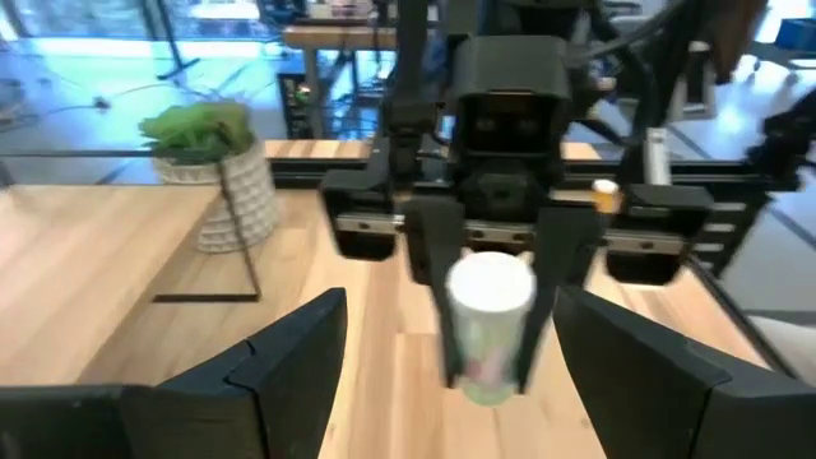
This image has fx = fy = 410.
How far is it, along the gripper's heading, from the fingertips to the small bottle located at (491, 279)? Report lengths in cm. The remaining forward travel before the fingers are even with the small bottle located at (491, 279) is 2.1 centimetres.
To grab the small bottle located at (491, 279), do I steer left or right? Horizontally, the small bottle located at (491, 279) is offset from the gripper to the right.
